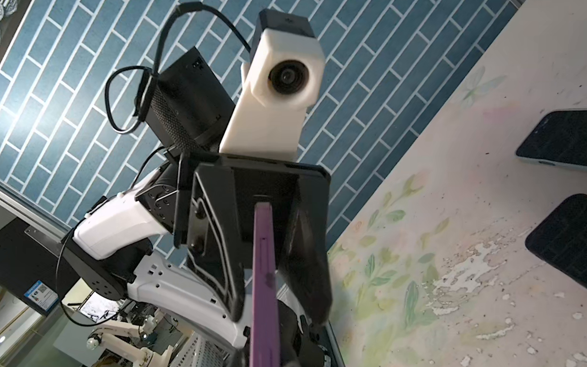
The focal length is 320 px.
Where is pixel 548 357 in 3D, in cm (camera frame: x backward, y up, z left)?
(-31.1, -14.4, -22.4)

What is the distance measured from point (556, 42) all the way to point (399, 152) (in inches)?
12.72

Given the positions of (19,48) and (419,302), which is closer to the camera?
(419,302)

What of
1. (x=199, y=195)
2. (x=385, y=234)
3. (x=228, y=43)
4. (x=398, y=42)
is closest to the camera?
(x=199, y=195)

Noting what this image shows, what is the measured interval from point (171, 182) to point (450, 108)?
2.018ft

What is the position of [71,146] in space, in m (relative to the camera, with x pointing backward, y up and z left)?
(-0.679, 0.078, 0.511)

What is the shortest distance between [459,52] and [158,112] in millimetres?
739

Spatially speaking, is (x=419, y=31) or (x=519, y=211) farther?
(x=419, y=31)

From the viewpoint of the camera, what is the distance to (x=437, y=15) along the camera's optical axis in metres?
0.73

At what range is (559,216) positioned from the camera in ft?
1.21

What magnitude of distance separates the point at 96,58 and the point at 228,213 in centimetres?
69.6

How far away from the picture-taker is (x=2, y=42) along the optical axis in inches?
24.04

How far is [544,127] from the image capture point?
451 millimetres

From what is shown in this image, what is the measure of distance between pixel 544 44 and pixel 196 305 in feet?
2.21

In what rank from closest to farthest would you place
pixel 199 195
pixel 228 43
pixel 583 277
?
pixel 199 195
pixel 583 277
pixel 228 43

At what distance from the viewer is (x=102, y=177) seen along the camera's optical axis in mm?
704

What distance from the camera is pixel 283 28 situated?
146mm

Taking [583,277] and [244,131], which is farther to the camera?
[583,277]

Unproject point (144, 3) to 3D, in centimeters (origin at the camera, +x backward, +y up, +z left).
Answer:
(-63.7, 35.4, 31.4)

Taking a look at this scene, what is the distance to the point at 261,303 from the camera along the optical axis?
0.09 m

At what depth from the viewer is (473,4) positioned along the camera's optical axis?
73.7 cm

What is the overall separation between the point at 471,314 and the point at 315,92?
0.35 metres

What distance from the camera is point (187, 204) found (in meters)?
0.17
